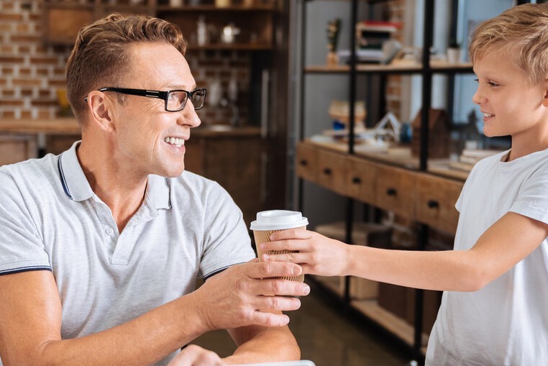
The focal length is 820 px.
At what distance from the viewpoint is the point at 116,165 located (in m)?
1.71

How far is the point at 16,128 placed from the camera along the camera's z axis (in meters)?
3.89

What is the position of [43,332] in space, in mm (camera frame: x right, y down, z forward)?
(-409, 265, 1450)

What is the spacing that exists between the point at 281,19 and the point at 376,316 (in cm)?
247

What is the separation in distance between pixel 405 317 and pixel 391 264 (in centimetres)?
277

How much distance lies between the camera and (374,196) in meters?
4.00

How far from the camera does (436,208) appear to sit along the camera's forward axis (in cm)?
339

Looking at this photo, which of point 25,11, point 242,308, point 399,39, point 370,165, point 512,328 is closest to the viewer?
point 242,308

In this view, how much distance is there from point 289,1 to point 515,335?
4.29 meters

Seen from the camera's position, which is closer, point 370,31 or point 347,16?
point 370,31

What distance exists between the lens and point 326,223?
5.57 m

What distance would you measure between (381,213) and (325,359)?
64.3 inches

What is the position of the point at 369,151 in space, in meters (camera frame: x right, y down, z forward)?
(0.50, -0.17, 4.29)

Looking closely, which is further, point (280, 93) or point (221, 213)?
point (280, 93)

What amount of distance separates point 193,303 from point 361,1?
4.17m

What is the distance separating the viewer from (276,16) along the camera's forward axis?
603 centimetres

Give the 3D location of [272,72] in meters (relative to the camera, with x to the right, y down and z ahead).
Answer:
(-0.01, -0.81, 6.01)

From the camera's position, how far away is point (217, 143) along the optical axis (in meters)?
5.97

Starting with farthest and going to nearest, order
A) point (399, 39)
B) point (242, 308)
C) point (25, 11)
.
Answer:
point (25, 11)
point (399, 39)
point (242, 308)

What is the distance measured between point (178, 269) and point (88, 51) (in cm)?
49

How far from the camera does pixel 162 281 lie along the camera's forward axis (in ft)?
5.54

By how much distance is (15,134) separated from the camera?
12.8 ft
